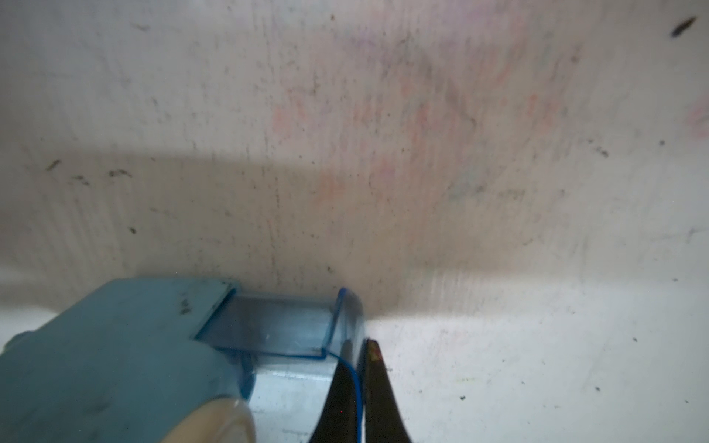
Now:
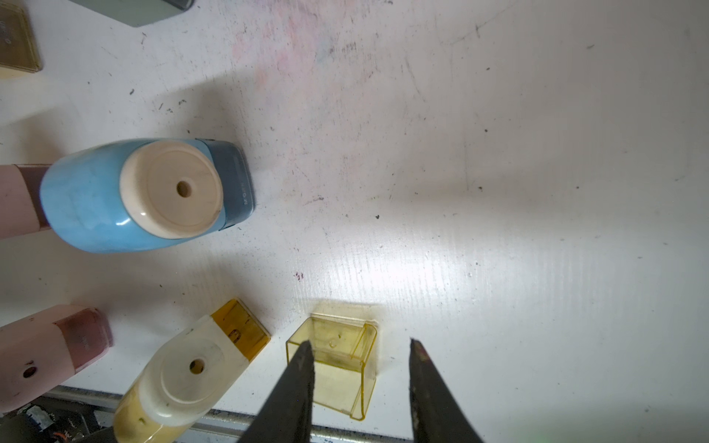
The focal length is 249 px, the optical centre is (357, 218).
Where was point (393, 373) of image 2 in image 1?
out of view
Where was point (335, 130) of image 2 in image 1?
[442, 297]
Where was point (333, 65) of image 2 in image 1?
[475, 211]
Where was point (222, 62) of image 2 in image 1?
[244, 132]
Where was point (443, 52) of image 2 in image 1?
[637, 244]
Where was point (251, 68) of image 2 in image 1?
[311, 164]
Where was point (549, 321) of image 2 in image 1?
out of view
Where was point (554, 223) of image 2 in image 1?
[644, 423]
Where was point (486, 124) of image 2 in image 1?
[636, 334]
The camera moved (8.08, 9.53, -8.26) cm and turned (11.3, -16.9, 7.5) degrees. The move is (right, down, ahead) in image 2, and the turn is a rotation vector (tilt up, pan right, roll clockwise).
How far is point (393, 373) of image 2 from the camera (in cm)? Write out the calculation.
Match in image 1: out of view, so can't triangulate
Depth: about 18.8 cm
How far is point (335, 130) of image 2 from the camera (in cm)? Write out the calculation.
Match in image 1: (442, 297)
Lens distortion: small
Corrected for the turn = (442, 297) rotated by (-11.3, 16.9, -7.5) degrees = (567, 355)
Parallax in x = 567 - 335 = 232 px
Pixels from centre = 567 - 357 = 210 px
Depth = (focal length * move right - pixels from centre * move ahead) / parallax = (249 * 8.08 - 210 * (-8.26)) / 232 = (2011.92 - (-1734.6)) / 232 = 3746.52 / 232 = 16.1 cm
